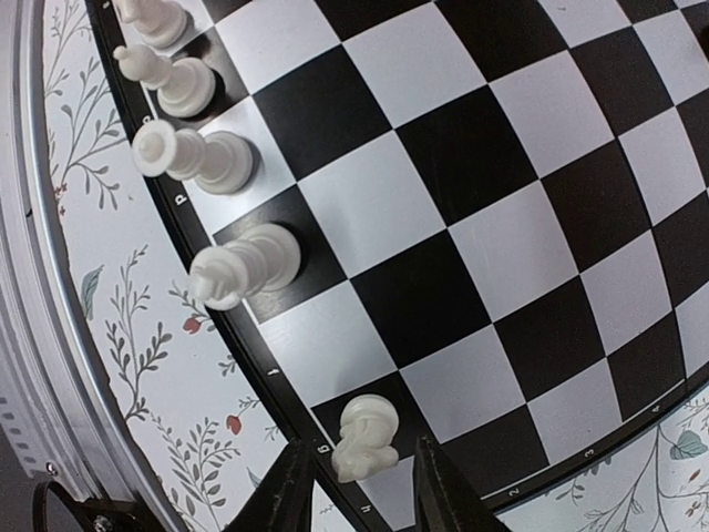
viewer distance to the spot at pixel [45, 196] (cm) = 13.5
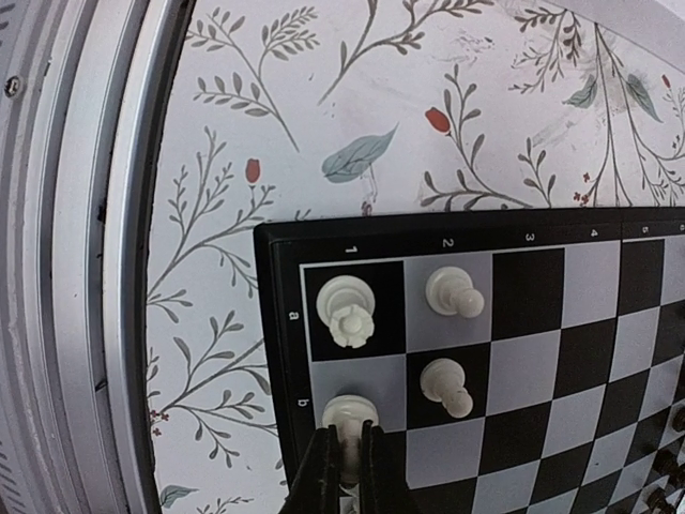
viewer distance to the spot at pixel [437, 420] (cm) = 12.3
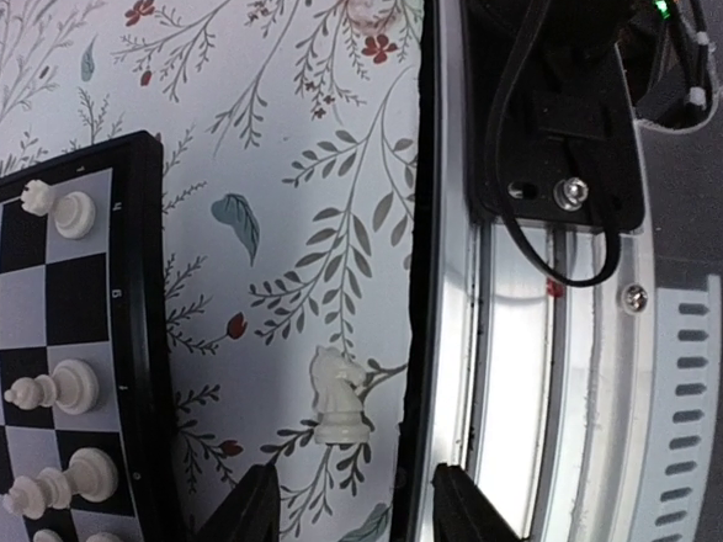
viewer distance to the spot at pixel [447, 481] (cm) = 8.7
